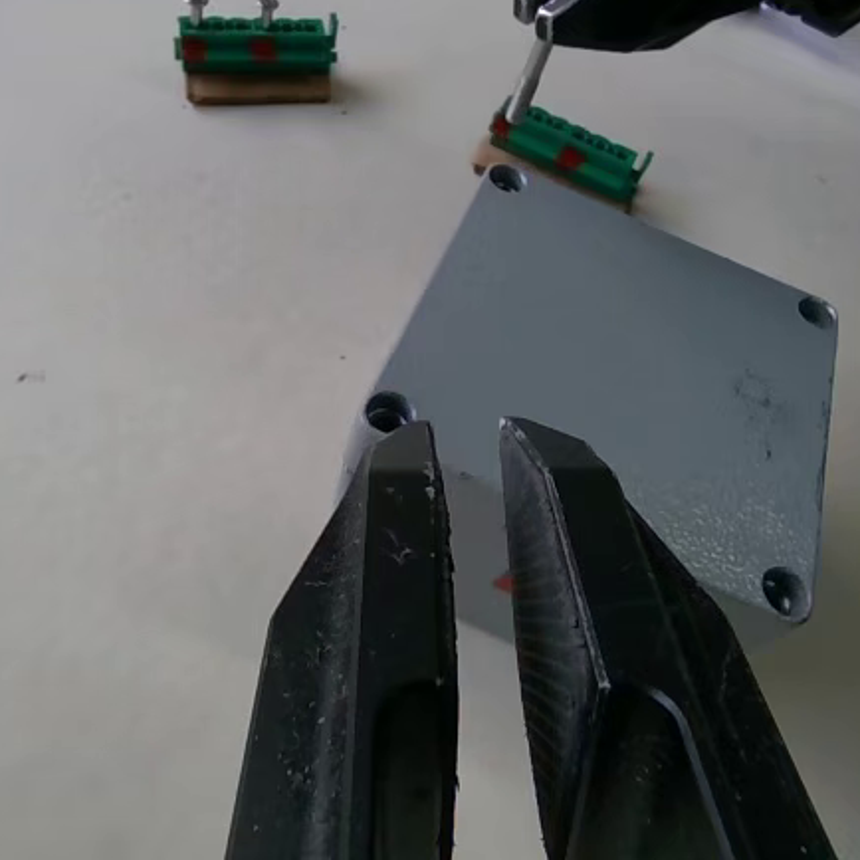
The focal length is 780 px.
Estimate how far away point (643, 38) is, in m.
0.152
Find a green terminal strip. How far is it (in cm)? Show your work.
Location: (599, 165)
Edge pixels: (494, 121), (639, 180)
Apparent size = √((639 - 494)² + (180 - 121)²) = 157 px
Real size ≈ 4.8 cm
Depth = focal length × real size / apparent size = 780 × 4.8 / 157 = 23.8 cm
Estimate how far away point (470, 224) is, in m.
0.149
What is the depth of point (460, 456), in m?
0.122
